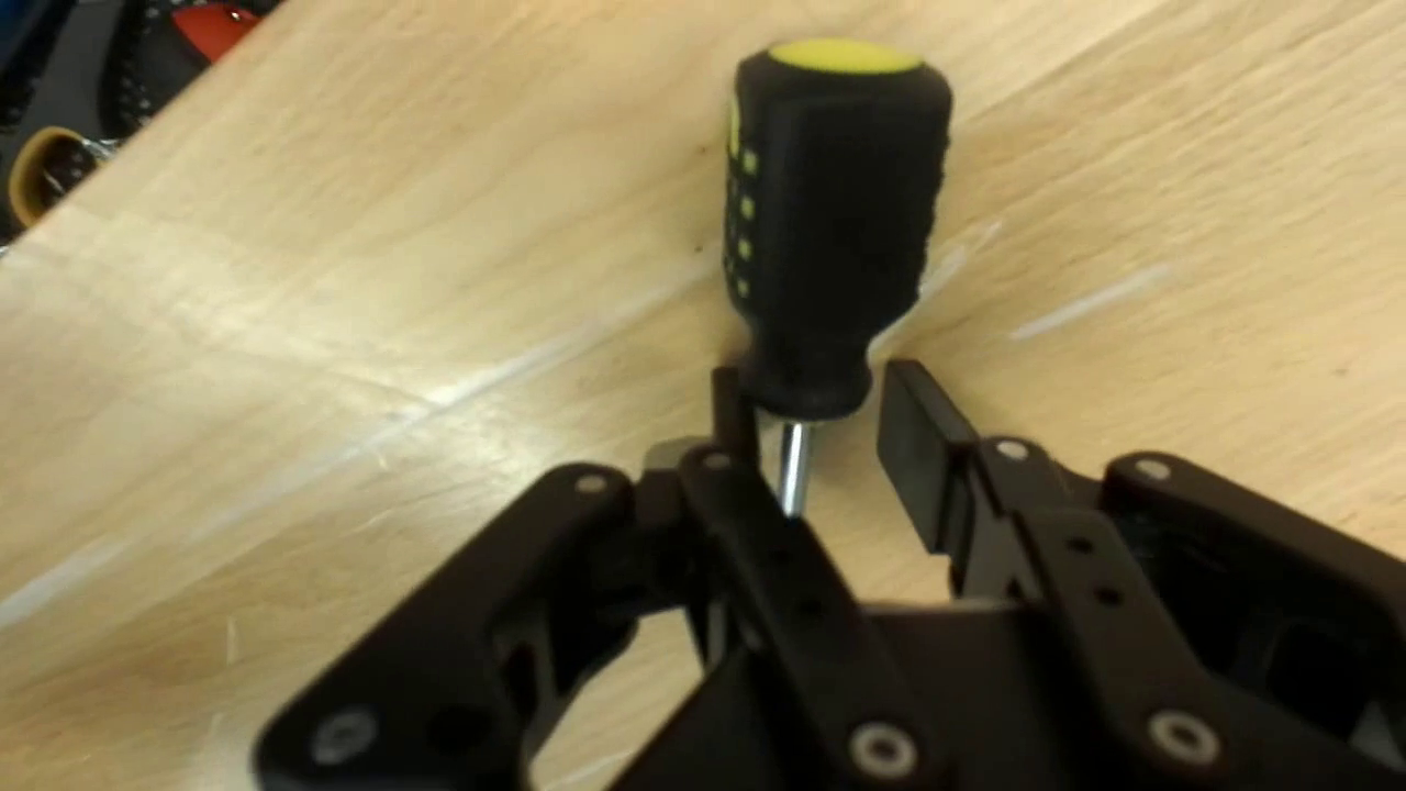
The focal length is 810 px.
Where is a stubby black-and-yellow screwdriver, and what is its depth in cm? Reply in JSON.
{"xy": [841, 102], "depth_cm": 12.7}
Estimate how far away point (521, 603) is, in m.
0.10
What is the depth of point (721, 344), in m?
0.18
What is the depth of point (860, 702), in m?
0.07
